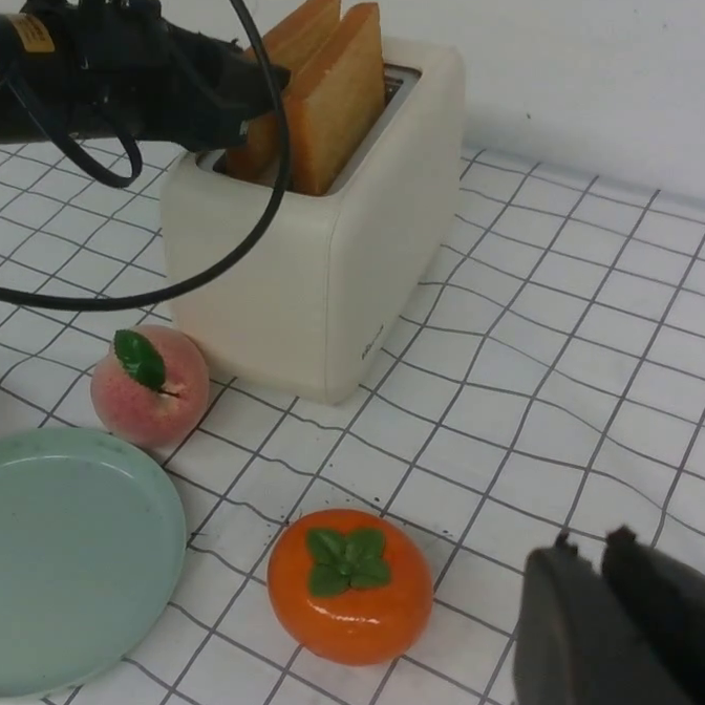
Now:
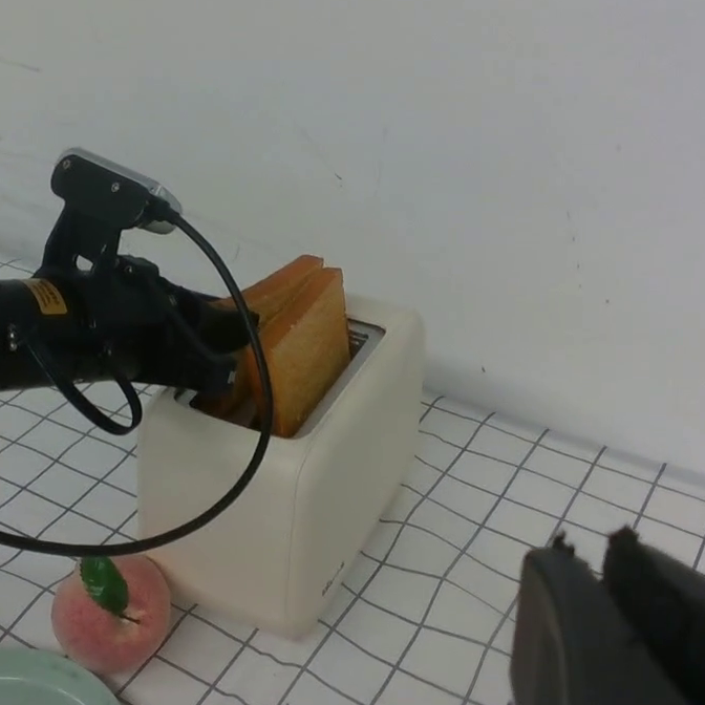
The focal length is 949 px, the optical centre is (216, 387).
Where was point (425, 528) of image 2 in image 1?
[467, 287]
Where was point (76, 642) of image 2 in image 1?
[117, 418]
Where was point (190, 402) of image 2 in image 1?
[213, 166]
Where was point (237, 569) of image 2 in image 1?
[274, 337]
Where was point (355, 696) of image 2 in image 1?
[397, 453]
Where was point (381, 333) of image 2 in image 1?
[416, 75]
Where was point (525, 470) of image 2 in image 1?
[573, 220]
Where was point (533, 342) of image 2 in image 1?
[583, 79]
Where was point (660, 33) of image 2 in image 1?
out of view
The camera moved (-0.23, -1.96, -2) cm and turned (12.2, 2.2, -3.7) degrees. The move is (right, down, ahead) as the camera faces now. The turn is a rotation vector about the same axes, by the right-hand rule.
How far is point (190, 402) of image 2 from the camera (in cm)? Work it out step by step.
Match in image 1: (213, 166)
Lens distortion: small
Corrected for the turn = (213, 166) rotated by (-12.2, -2.2, 3.7) degrees = (184, 371)
Disparity in y = 371 - 402 = -31 px
Pixels from centre = 371 - 387 = -16 px
Depth = (focal length * move down - pixels from centre * move ahead) / disparity = (949 * (-1.96) - (-16) * (-2)) / (-31) = (-1860.04 - 32) / (-31) = -1892.04 / (-31) = 61.0 cm
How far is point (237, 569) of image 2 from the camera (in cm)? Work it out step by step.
Match in image 1: (274, 337)
Lens distortion: small
Corrected for the turn = (274, 337) rotated by (-12.2, -2.2, 3.7) degrees = (234, 543)
Disparity in y = 543 - 569 = -26 px
Pixels from centre = 543 - 387 = 156 px
Depth = (focal length * move down - pixels from centre * move ahead) / disparity = (949 * (-1.96) - 156 * (-2)) / (-26) = (-1860.04 - (-312)) / (-26) = -1548.04 / (-26) = 59.5 cm
